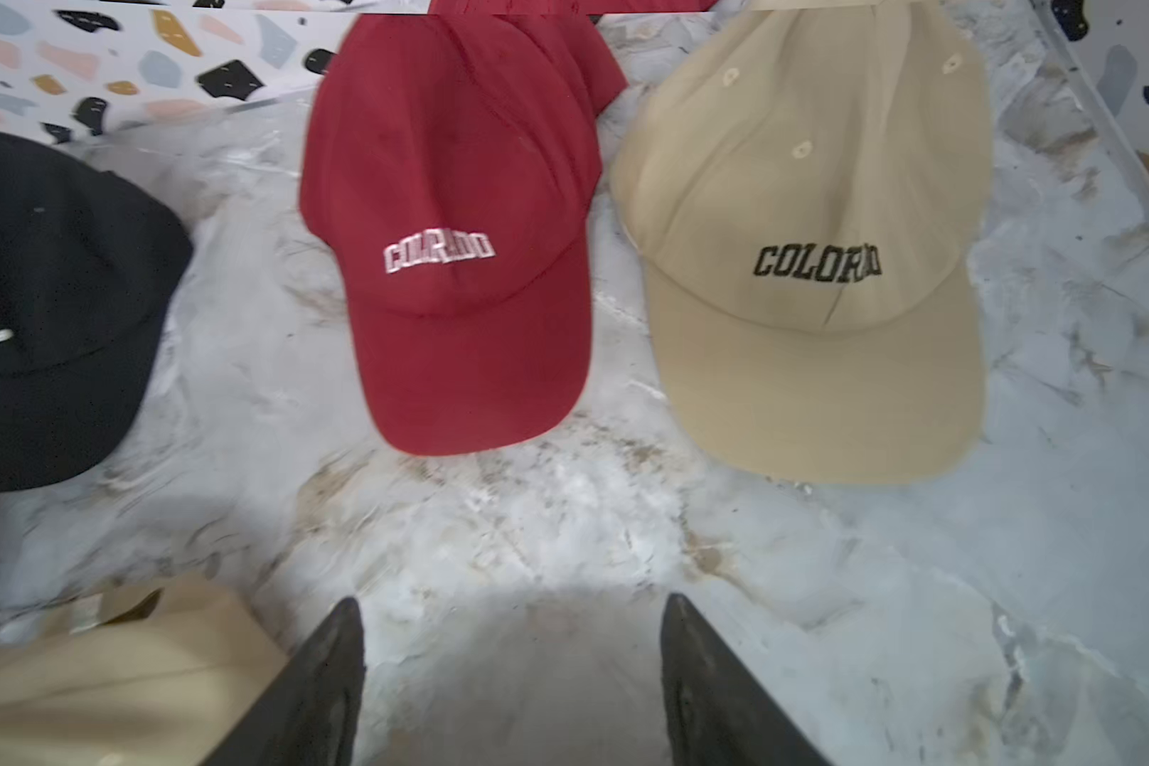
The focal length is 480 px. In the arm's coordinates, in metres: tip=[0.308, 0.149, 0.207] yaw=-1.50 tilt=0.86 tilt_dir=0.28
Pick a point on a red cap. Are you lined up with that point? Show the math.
Red cap: at (454, 164)
Where the gripper would land if lowered straight down: (591, 577)
Error right in the picture ≈ -0.069 m
Error up in the picture ≈ 0.223 m
Picture right, in the arm's axes = (cos(yaw), sin(yaw)) = (cos(-1.50), sin(-1.50)) = (0.071, -0.997)
Picture up, in the arm's axes = (-sin(yaw), cos(yaw)) = (0.997, 0.071)
Move = error right × picture right + error up × picture up = -0.069 × (0.071, -0.997) + 0.223 × (0.997, 0.071) = (0.217, 0.085) m
Goal = tip + move = (0.308, 0.149) + (0.217, 0.085) = (0.525, 0.234) m
Distance to move = √(0.217² + 0.085²) = 0.233 m
Lined up (within 0.02 m)? 0.233 ≥ 0.02, so no
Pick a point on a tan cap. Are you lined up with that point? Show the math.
Tan cap: at (805, 161)
Where the gripper would land if lowered straight down: (591, 577)
Error right in the picture ≈ 0.130 m
Error up in the picture ≈ 0.200 m
Picture right, in the arm's axes = (cos(yaw), sin(yaw)) = (cos(-1.50), sin(-1.50)) = (0.071, -0.997)
Picture up, in the arm's axes = (-sin(yaw), cos(yaw)) = (0.997, 0.071)
Move = error right × picture right + error up × picture up = 0.130 × (0.071, -0.997) + 0.200 × (0.997, 0.071) = (0.209, -0.115) m
Goal = tip + move = (0.308, 0.149) + (0.209, -0.115) = (0.517, 0.034) m
Distance to move = √(0.209² + (-0.115)²) = 0.239 m
Lined up (within 0.02 m)? 0.239 ≥ 0.02, so no
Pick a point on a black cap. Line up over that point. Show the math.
Black cap: at (47, 253)
Where the gripper would land if lowered straight down: (591, 577)
Error right in the picture ≈ -0.362 m
Error up in the picture ≈ 0.189 m
Picture right, in the arm's axes = (cos(yaw), sin(yaw)) = (cos(-1.50), sin(-1.50)) = (0.071, -0.997)
Picture up, in the arm's axes = (-sin(yaw), cos(yaw)) = (0.997, 0.071)
Move = error right × picture right + error up × picture up = -0.362 × (0.071, -0.997) + 0.189 × (0.997, 0.071) = (0.163, 0.374) m
Goal = tip + move = (0.308, 0.149) + (0.163, 0.374) = (0.471, 0.523) m
Distance to move = √(0.163² + 0.374²) = 0.408 m
Lined up before moving (within 0.02 m)? 0.408 ≥ 0.02, so no
